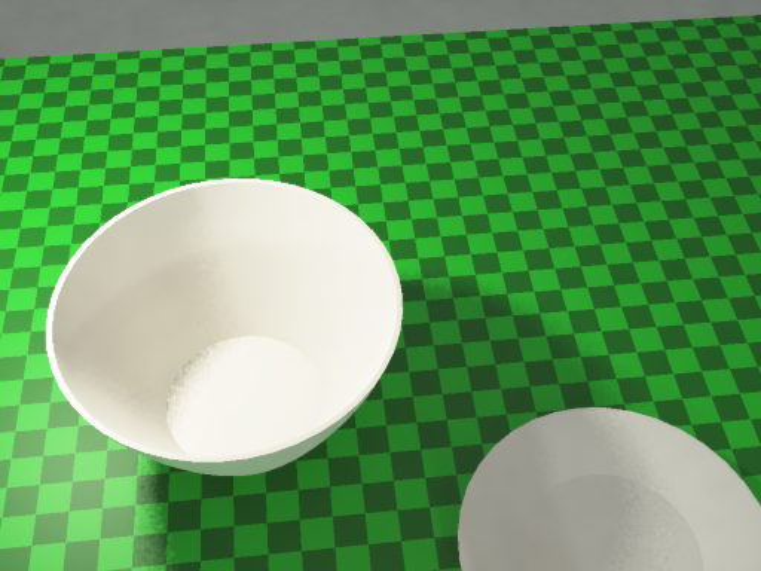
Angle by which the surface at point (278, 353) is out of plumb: 90 deg
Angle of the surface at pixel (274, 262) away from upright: 25 deg
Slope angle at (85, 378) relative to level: 68 deg
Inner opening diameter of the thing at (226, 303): 0.214 metres
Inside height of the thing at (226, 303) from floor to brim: 0.115 metres
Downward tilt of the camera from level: 51 deg
